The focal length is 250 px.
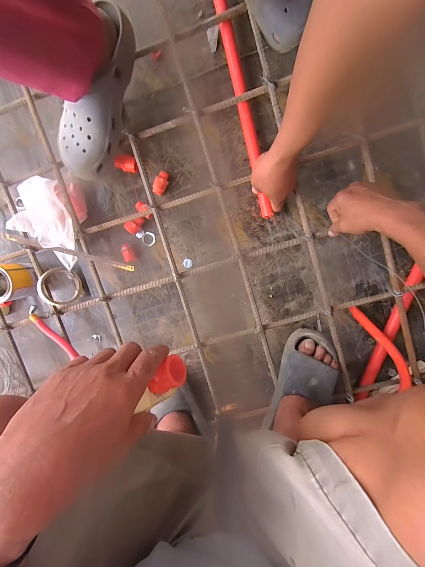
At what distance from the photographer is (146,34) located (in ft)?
1.79

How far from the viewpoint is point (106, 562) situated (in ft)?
0.87

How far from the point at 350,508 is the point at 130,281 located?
564 mm

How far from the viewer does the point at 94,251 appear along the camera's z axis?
24.35 inches

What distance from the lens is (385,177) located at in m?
0.53

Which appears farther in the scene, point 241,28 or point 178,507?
point 241,28

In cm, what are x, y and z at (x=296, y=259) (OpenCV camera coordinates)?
(19.6, -5.5, 57.9)

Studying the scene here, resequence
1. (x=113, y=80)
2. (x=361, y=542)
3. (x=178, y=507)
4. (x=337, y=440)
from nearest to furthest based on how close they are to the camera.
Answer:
1. (x=361, y=542)
2. (x=337, y=440)
3. (x=178, y=507)
4. (x=113, y=80)

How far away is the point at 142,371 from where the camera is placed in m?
0.23

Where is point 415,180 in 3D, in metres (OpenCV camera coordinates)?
(0.445, -0.224, 0.543)

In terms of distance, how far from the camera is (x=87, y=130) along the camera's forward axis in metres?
0.47

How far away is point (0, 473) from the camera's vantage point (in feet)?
0.51

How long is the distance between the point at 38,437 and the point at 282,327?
520 mm

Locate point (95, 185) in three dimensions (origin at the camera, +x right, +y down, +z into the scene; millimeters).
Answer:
(-275, -230, 583)

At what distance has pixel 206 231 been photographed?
1.931ft

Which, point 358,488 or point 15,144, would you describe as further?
point 15,144

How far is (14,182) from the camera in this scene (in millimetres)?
565

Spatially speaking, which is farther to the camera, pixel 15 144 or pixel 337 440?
pixel 15 144

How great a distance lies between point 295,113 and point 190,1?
441 mm

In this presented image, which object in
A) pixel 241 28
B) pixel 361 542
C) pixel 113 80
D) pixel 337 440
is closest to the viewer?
pixel 361 542

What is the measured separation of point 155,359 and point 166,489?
0.669ft

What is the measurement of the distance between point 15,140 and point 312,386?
882 mm

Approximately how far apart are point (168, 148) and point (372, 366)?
686 millimetres
